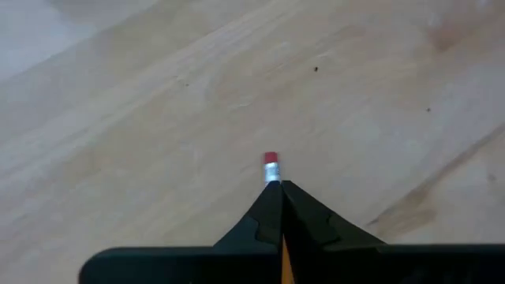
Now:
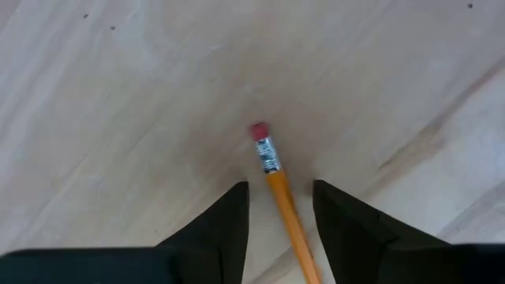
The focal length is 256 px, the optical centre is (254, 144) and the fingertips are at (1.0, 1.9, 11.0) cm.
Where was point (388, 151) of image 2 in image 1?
[376, 208]
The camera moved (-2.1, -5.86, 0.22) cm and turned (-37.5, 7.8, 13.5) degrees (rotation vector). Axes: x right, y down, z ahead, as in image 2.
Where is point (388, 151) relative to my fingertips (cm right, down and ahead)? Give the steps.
In image 1: (376, 208)
Lens distortion: small
Corrected for the turn = (376, 208) rotated by (37.5, -7.8, -13.5) degrees = (335, 7)
Disparity in y = 7 - 151 = -144 px
Pixels from centre = 7 - 144 = -137 px
Depth = (focal length * move down - pixels from centre * move ahead) / disparity = (256 * (-5.86) - (-137) * 0.22) / (-144) = (-1500.16 - (-30.14)) / (-144) = -1470.02 / (-144) = 10.2 cm
Right of the camera = (x - centre x) * depth / focal length = (388 - 254) * 10.2 / 256 = 5.3 cm
Down from the camera = (y - centre y) * depth / focal length = (151 - 144) * 10.2 / 256 = 0.3 cm
From the fingertips = (right, down, depth) - fingertips = (5.3, 0.3, 10.2) - (1.0, 1.9, 11.0) = (4.3, -1.6, -0.8) cm
Would closing now pinch that exact spot? maybe
